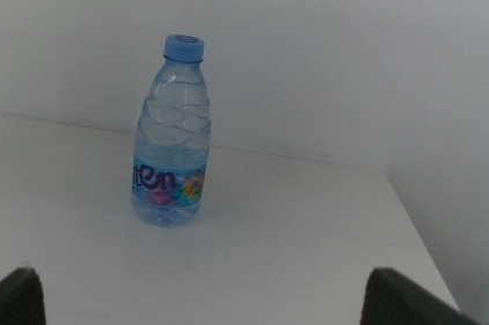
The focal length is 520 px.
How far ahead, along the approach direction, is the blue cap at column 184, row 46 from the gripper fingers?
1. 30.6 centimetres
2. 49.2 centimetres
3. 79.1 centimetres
1.
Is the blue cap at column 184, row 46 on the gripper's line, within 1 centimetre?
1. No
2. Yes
1.
